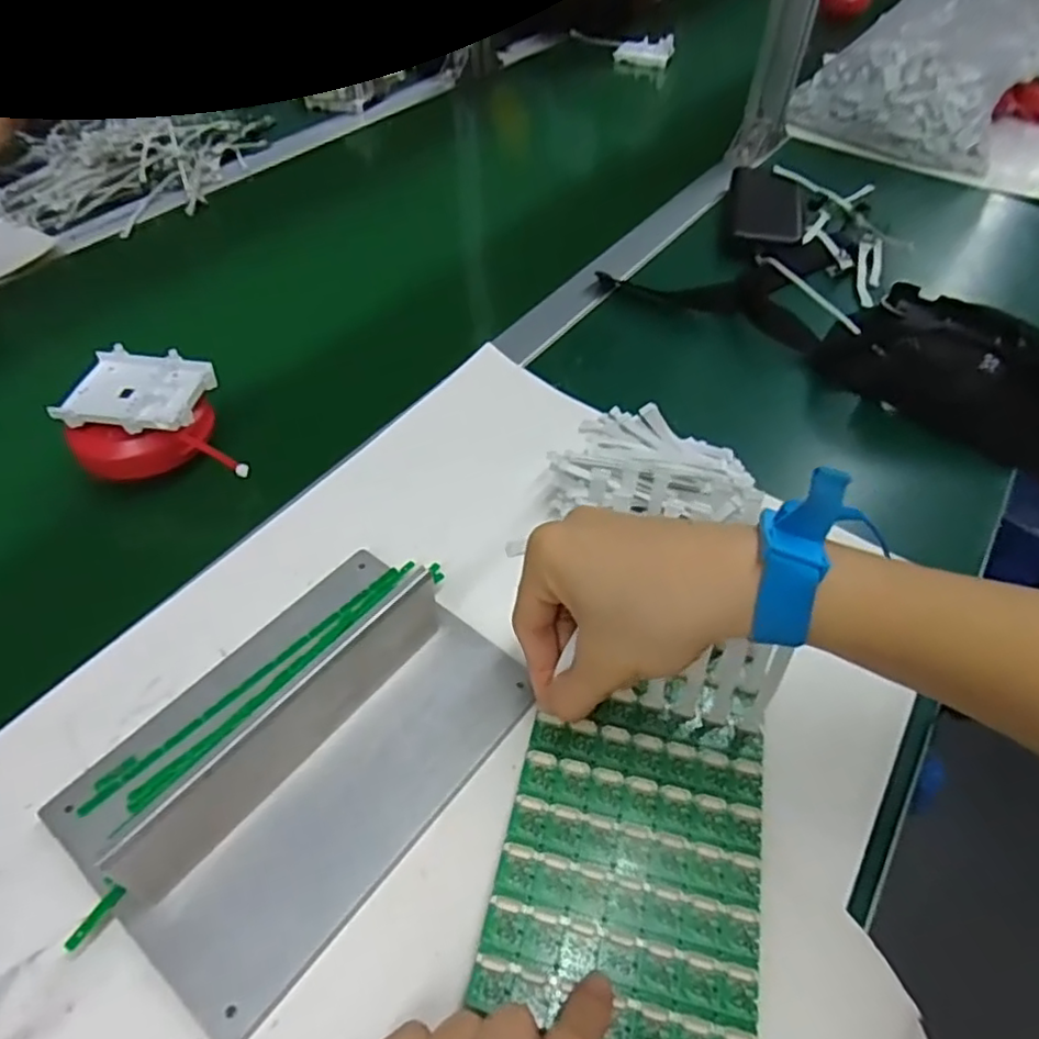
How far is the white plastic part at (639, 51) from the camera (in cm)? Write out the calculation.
Endpoints: (612, 58), (675, 50)
True span ≈ 10.1 cm
Span in pixels = √((675 − 612)² + (58 − 50)²) = 64 px
Focal length ≈ 690 px
Depth = focal length × true span ÷ span in pixels = 690 × 10.1 ÷ 64 = 108.9 cm
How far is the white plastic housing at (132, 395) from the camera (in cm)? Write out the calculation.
Endpoints: (48, 407), (192, 421)
True span ≈ 9.4 cm
Span in pixels = √((192 − 48)² + (421 − 407)²) = 145 px
Depth = focal length × true span ÷ span in pixels = 690 × 9.4 ÷ 145 = 44.7 cm
